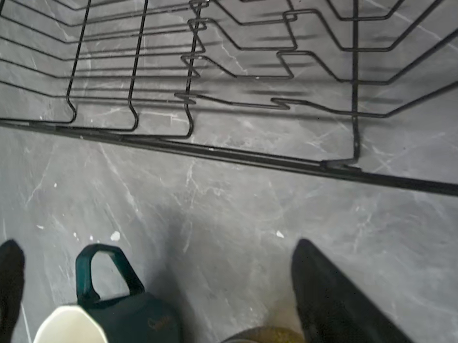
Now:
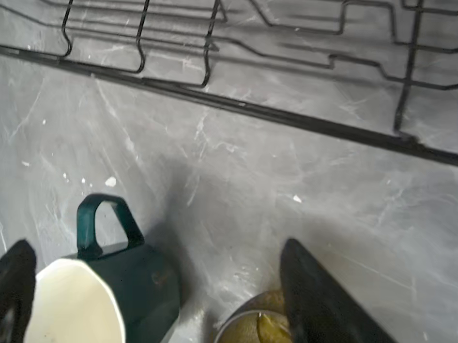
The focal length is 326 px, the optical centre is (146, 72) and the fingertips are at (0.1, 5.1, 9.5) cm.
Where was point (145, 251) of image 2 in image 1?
[144, 298]
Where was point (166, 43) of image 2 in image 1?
[153, 101]
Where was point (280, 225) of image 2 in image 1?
[268, 262]
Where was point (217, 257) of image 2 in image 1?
[214, 301]
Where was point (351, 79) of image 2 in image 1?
[313, 117]
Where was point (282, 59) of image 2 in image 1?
[249, 105]
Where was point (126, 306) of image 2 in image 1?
out of view
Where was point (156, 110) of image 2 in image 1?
[150, 163]
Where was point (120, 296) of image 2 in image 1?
[113, 338]
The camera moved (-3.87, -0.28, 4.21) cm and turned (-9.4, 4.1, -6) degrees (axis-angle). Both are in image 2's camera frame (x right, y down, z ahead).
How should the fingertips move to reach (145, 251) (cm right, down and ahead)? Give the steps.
Match in image 1: (144, 298)
Lens distortion: small
Without the rotation = (144, 298) rotated by (9.4, -4.1, 6) degrees = (103, 225)
Parallax in x = 103 - 145 = -42 px
Pixels from centre = 103 - 146 = -43 px
Depth = (focal length · move right - pixels from centre · move ahead) / parallax = (326 · (-3.87) - (-43) · 4.21) / (-42) = (-1261.62 - (-181.03)) / (-42) = -1080.59 / (-42) = 25.7 cm
Right of the camera ≈ -0.1 cm
Down from the camera ≈ 13.2 cm
Offset = (right, down, depth) - fingertips = (-0.1, 13.2, 25.7) - (0.1, 5.1, 9.5) = (-0.2, 8.1, 16.2) cm
Is that point where the fingertips would close? no
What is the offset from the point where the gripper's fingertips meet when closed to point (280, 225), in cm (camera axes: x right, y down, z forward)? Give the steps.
Match in image 1: (268, 262)
Lens distortion: small
Without the rotation = (268, 262) rotated by (9.4, -4.1, 6) degrees = (218, 202)
Parallax in x = 218 - 280 = -62 px
Pixels from centre = 218 - 146 = 72 px
Depth = (focal length · move right - pixels from centre · move ahead) / parallax = (326 · (-3.87) - 72 · 4.21) / (-62) = (-1261.62 - 303.12) / (-62) = -1564.74 / (-62) = 25.2 cm
Right of the camera ≈ 10.3 cm
Down from the camera ≈ 11.1 cm
Offset = (right, down, depth) - fingertips = (10.3, 11.1, 25.2) - (0.1, 5.1, 9.5) = (10.2, 6.0, 15.7) cm
Is that point where the fingertips would close? no
